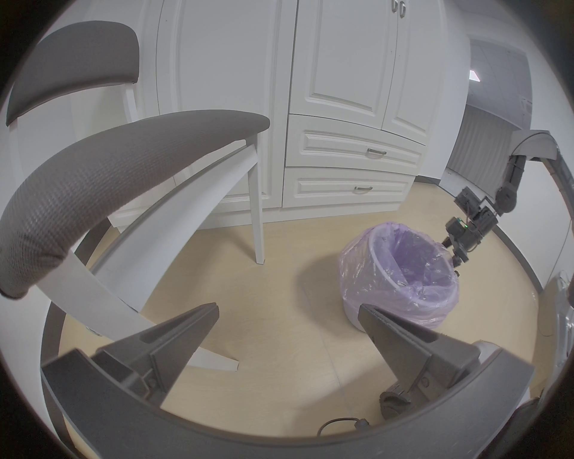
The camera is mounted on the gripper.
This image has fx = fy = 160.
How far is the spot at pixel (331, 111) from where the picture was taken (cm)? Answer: about 44 cm
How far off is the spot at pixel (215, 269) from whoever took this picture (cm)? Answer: about 50 cm
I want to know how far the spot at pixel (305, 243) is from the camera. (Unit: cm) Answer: about 63 cm
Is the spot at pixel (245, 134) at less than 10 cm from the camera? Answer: no
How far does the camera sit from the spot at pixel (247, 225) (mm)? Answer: about 685 mm
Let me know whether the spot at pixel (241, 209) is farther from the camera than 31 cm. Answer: yes
